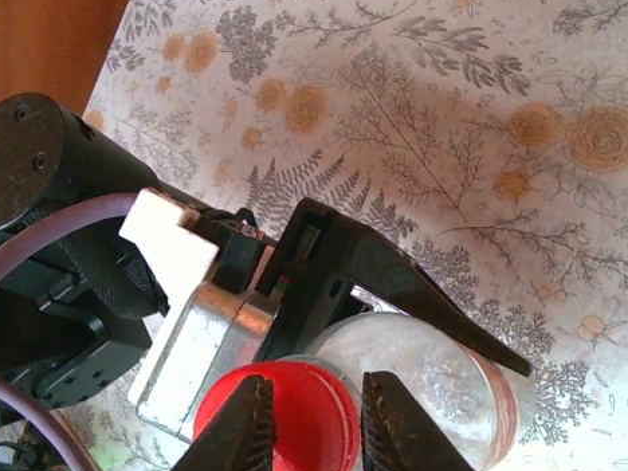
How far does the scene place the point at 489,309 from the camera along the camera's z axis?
1.048 ft

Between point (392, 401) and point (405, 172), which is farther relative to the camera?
point (405, 172)

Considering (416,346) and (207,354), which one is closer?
(207,354)

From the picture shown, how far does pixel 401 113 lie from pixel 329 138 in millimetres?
61

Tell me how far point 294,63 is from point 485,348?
0.309m

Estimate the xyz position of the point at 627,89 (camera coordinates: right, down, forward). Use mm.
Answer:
(176, -82, 291)

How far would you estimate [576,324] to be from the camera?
0.959ft

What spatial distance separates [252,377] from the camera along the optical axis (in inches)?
3.48

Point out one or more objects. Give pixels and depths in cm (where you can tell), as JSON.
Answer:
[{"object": "clear bottle", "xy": [447, 387]}, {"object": "red cap", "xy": [287, 427], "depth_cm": 10.1}]

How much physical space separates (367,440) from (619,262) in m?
0.250

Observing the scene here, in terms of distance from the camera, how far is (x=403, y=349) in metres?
0.175

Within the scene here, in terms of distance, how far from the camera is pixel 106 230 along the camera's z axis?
0.663 feet

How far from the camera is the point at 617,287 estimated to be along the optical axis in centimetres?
28.3

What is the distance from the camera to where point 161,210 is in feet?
0.494

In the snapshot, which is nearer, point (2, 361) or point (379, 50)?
point (2, 361)

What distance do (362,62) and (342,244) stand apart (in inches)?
9.24

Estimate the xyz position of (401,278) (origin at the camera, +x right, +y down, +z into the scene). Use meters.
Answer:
(0.032, 0.016, 0.193)

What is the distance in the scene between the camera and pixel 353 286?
20.5 centimetres
